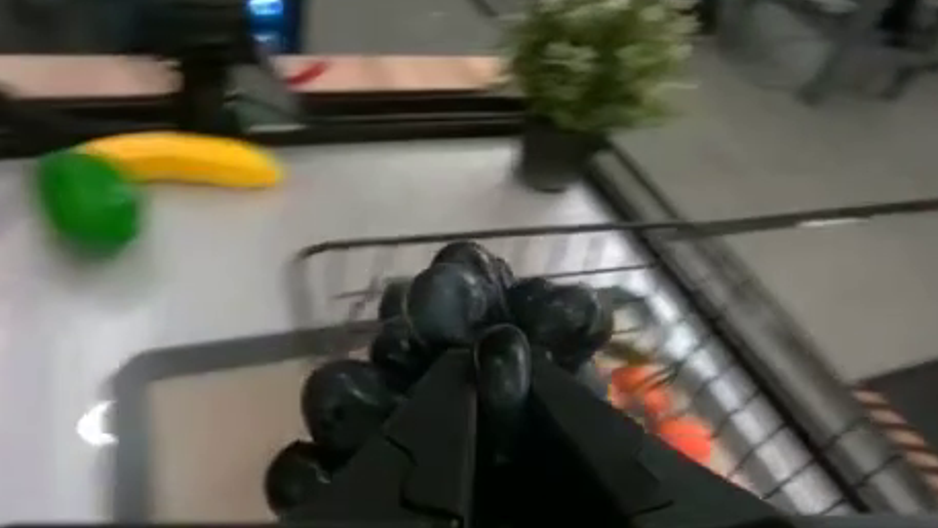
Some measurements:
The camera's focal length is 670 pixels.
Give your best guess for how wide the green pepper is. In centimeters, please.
It measures about 7.7 cm.
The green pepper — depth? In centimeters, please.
Somewhere near 46.2 cm.
